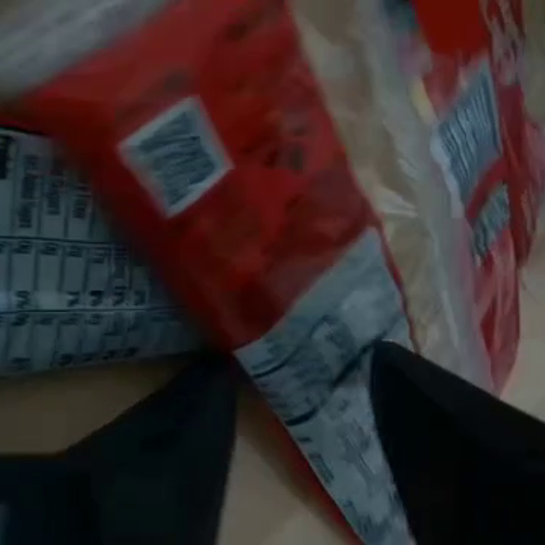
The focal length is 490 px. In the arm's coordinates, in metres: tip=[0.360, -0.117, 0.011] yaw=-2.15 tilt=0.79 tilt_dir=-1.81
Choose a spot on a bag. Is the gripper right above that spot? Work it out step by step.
Bag: at (229, 197)
Where the gripper would land: (309, 363)
Offset right in the image ~ -0.029 m
Offset up in the image ~ 0.036 m
Image right, in the arm's axes = (cos(yaw), sin(yaw)) = (cos(-2.15), sin(-2.15)) = (-0.547, -0.837)
Image up, in the arm's axes = (-sin(yaw), cos(yaw)) = (0.837, -0.547)
Move = offset right * image right + offset up * image up = -0.029 * (-0.547, -0.837) + 0.036 * (0.837, -0.547) = (0.046, 0.005) m
Goal = tip + move = (0.360, -0.117) + (0.046, 0.005) = (0.406, -0.112) m
Length of the move = sqrt(0.046**2 + 0.005**2) = 0.046 m
Lined up (within 0.02 m)? 0.046 >= 0.02, so no
